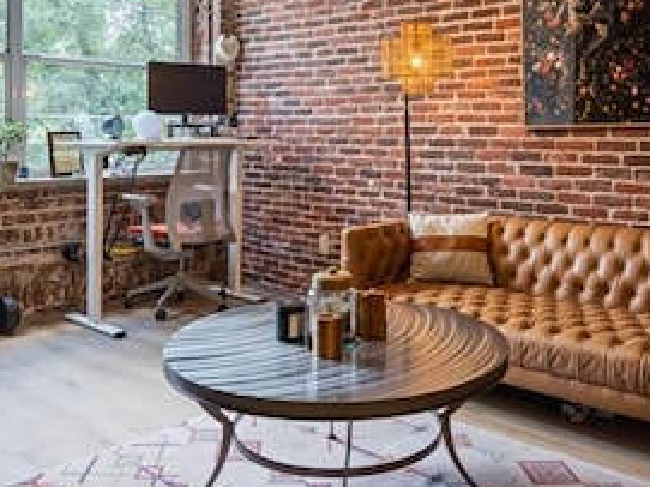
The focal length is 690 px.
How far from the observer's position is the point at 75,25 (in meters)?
4.92

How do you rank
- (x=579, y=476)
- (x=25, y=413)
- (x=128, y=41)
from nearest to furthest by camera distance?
(x=579, y=476)
(x=25, y=413)
(x=128, y=41)

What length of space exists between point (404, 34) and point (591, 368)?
2.11m

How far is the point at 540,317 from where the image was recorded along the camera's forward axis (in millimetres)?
3030

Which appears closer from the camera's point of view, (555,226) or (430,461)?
(430,461)

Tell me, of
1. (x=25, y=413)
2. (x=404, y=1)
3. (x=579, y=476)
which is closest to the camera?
(x=579, y=476)

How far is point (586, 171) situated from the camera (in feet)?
11.6

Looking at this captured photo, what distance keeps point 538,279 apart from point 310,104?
2.21 m

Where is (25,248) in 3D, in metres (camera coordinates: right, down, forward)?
(-1.92, 0.00, 4.67)

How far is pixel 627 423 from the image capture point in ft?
9.95

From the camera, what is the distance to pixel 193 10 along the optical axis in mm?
5543

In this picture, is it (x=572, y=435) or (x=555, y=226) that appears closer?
(x=572, y=435)

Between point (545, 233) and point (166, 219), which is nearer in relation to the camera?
point (545, 233)

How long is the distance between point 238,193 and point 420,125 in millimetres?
1461

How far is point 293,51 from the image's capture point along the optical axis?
4.99 metres

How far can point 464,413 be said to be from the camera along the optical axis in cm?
318

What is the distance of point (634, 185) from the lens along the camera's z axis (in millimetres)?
3363

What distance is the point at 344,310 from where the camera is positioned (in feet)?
7.41

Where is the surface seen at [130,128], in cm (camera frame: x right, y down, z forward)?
(-146, -90, 530)

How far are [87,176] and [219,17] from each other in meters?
1.70

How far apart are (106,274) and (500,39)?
3.16 m

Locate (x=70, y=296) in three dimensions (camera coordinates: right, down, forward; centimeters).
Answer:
(-170, 32, 493)

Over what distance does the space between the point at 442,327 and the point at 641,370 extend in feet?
2.54
